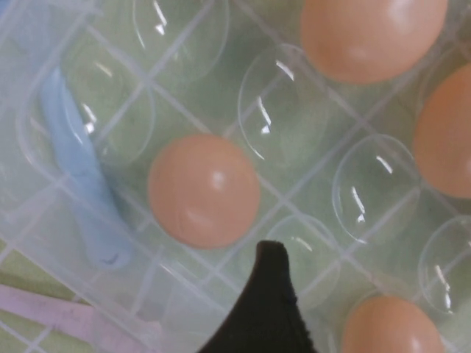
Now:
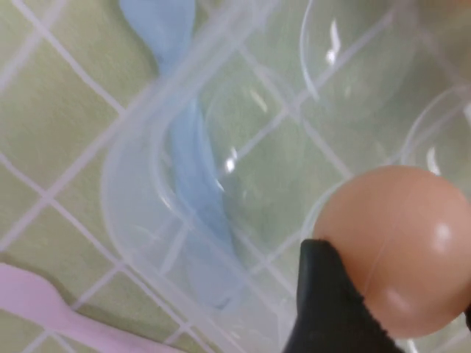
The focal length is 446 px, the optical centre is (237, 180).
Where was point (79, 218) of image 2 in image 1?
out of view
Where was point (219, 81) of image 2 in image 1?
[76, 56]
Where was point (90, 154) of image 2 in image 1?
out of view
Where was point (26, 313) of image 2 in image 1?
out of view
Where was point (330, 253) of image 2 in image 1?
on the gripper
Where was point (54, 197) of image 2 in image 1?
out of view
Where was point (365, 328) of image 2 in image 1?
on the gripper
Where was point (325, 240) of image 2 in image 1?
on the gripper
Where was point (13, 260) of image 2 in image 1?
out of view
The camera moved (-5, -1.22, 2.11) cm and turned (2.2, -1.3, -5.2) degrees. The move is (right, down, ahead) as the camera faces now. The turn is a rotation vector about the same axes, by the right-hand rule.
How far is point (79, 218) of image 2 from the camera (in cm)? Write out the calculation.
Match in image 1: out of view, so can't triangulate
Depth by eye ≈ 20.2 cm
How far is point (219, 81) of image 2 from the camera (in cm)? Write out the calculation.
Match in image 1: (76, 56)
Lens distortion: small
Corrected for the turn = (76, 56) rotated by (-2.2, 1.3, 5.2) degrees = (100, 62)
Shift in x = 100 - 219 = -119 px
Pixels from centre = 100 - 237 = -137 px
Depth = (focal length × move right - pixels from centre × move ahead) / shift = (446 × (-5) - (-137) × 2.11) / (-119) = (-2230 - (-289.07)) / (-119) = -1940.93 / (-119) = 16.3 cm
